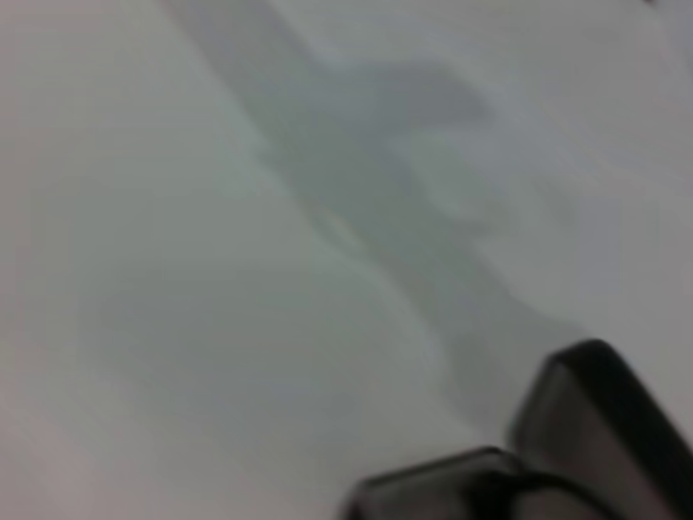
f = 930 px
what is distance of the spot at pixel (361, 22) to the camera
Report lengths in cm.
~48.2 cm.
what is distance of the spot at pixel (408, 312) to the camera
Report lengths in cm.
~35.3 cm.
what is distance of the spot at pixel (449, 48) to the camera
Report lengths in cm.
~51.3 cm.
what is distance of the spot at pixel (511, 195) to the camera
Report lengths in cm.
~44.9 cm.
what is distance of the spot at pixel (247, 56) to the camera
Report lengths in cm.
~41.2 cm.
